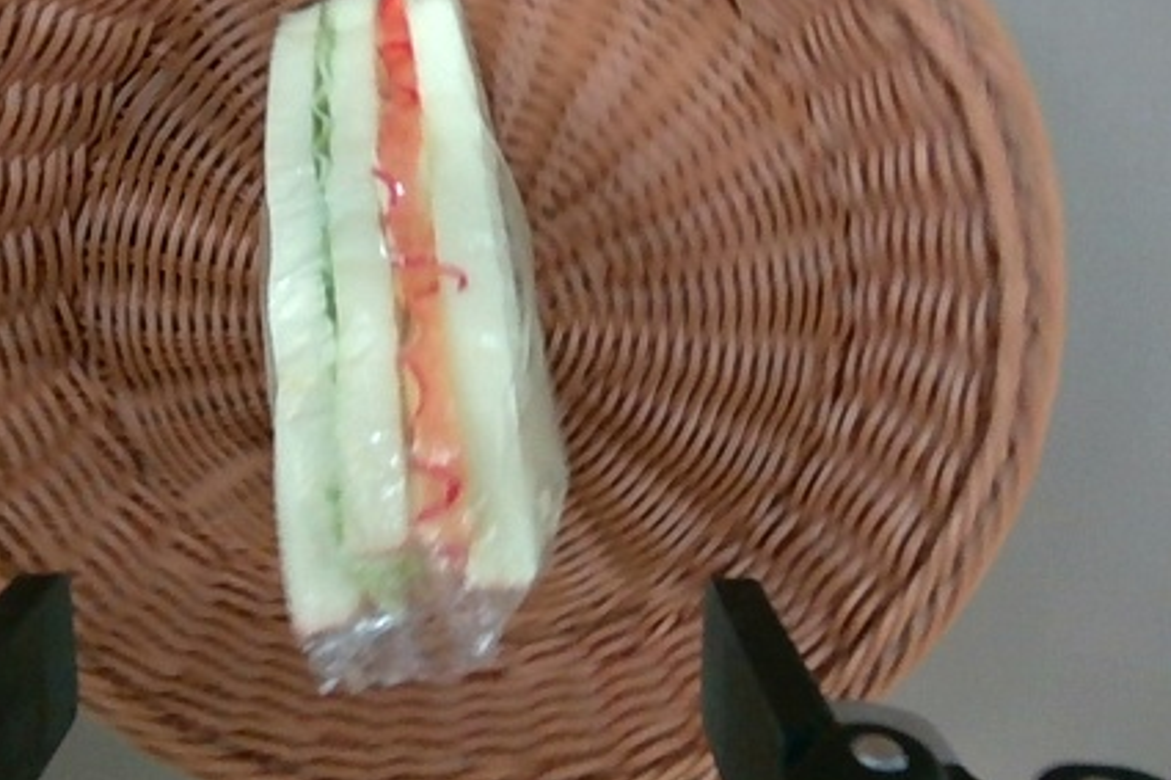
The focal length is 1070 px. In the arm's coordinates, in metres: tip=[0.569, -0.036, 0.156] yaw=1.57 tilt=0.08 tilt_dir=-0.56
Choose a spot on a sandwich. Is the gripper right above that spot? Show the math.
Sandwich: at (409, 318)
Going straight down, the gripper lands at: (415, 500)
Offset right in the image ≈ -0.002 m
Offset up in the image ≈ 0.028 m
Image right, in the arm's axes = (cos(yaw), sin(yaw)) = (cos(1.57), sin(1.57)) = (0.001, 1.000)
Image up, in the arm's axes = (-sin(yaw), cos(yaw)) = (-1.000, 0.001)
Move = offset right × image right + offset up × image up = -0.002 × (0.001, 1.000) + 0.028 × (-1.000, 0.001) = (-0.028, -0.002) m
New position = tip + move = (0.569, -0.036) + (-0.028, -0.002) = (0.541, -0.038) m
Distance to move = √((-0.028)² + (-0.002)²) = 0.028 m
Lined up (within 0.02 m)? 0.028 ≥ 0.02, so no
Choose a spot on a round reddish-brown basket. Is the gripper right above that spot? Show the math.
Round reddish-brown basket: at (827, 268)
Going straight down, the gripper lands at: (415, 500)
Offset right in the image ≈ 0.105 m
Offset up in the image ≈ 0.016 m
Image right, in the arm's axes = (cos(yaw), sin(yaw)) = (cos(1.57), sin(1.57)) = (0.001, 1.000)
Image up, in the arm's axes = (-sin(yaw), cos(yaw)) = (-1.000, 0.001)
Move = offset right × image right + offset up × image up = 0.105 × (0.001, 1.000) + 0.016 × (-1.000, 0.001) = (-0.016, 0.105) m
New position = tip + move = (0.569, -0.036) + (-0.016, 0.105) = (0.553, 0.069) m
Distance to move = √((-0.016)² + 0.105²) = 0.106 m
Lined up (within 0.02 m)? 0.106 ≥ 0.02, so no
